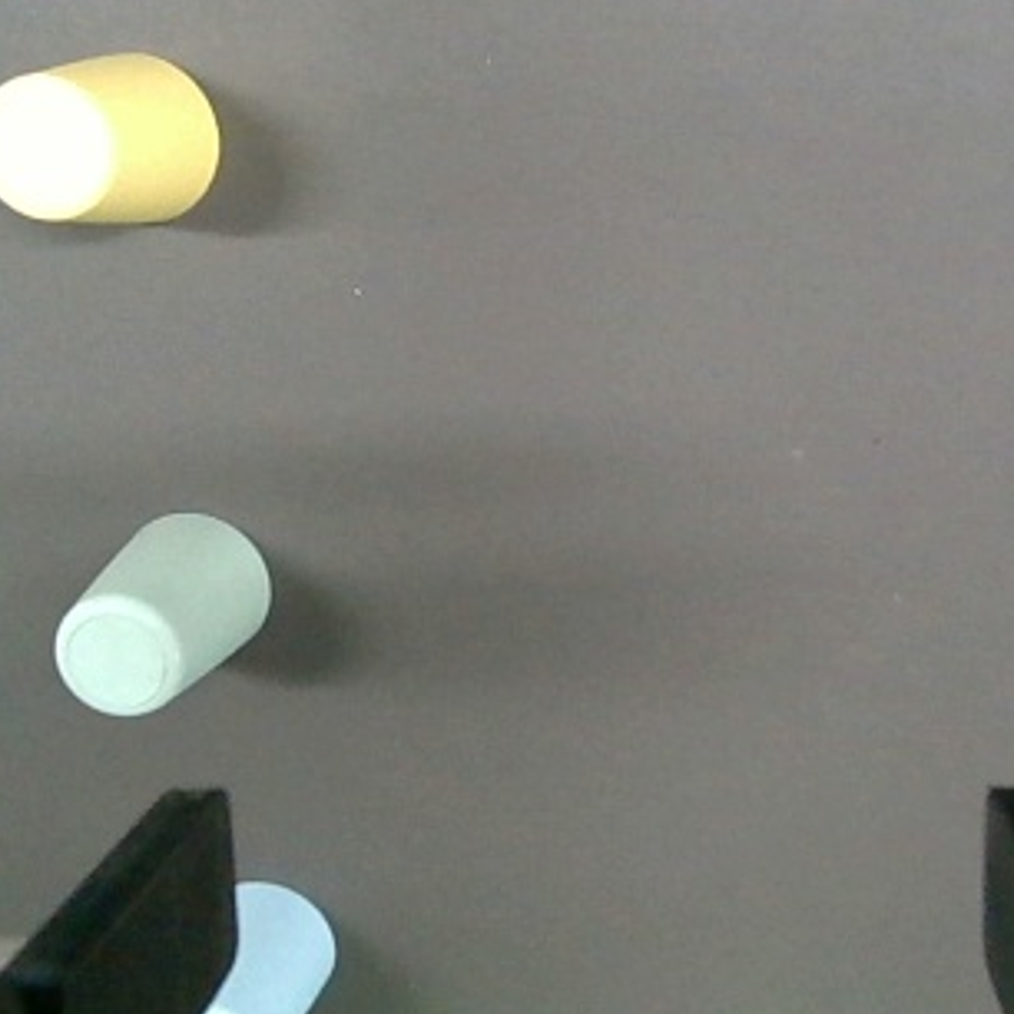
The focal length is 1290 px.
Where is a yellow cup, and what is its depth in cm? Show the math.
Position in the image: (104, 137)
Endpoints: (97, 57), (97, 220)
Size in the image = 220 - 57 = 163 px
Physical size ~ 6.9 cm
Depth = focal length * physical size / size in the image = 1290 * 6.9 / 163 = 54.6 cm
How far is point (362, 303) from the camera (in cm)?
59.3
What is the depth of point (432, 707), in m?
0.640
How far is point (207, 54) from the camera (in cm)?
56.9
